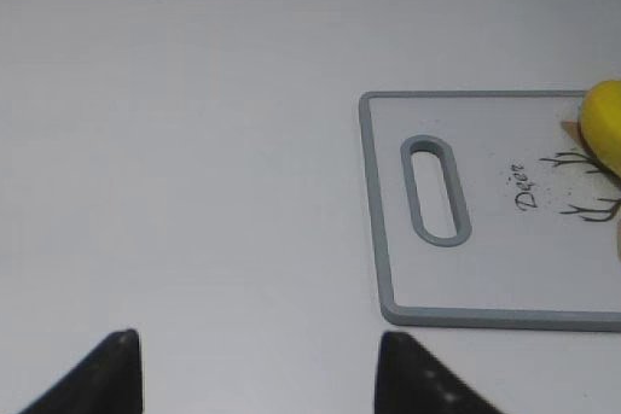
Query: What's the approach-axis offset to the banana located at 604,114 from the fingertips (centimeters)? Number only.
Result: 34.8
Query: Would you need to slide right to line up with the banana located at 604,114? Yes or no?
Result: yes
